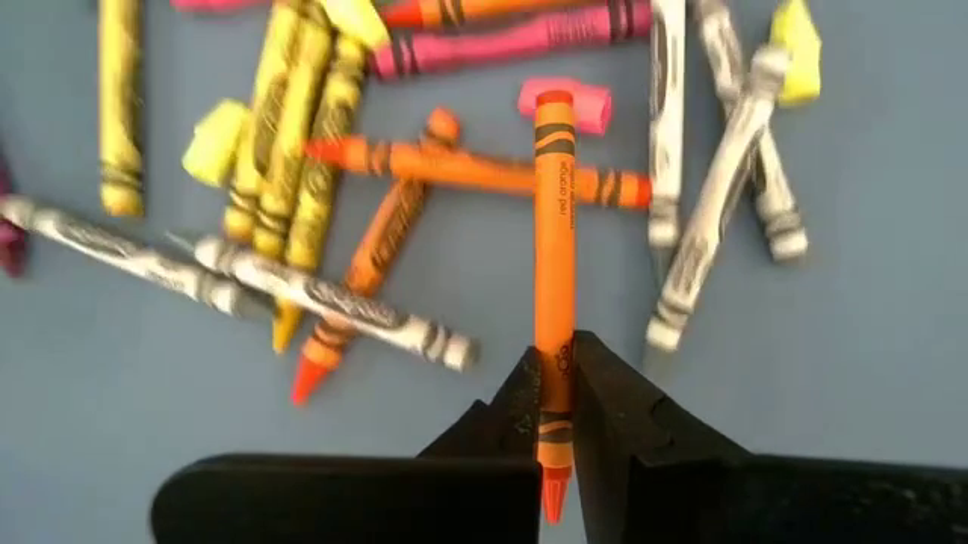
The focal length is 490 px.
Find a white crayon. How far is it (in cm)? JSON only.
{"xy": [753, 106], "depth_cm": 12.0}
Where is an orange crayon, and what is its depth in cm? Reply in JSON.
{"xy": [555, 114], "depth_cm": 10.3}
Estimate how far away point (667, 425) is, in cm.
6.6
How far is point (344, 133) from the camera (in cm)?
14.0
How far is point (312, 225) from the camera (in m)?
0.138
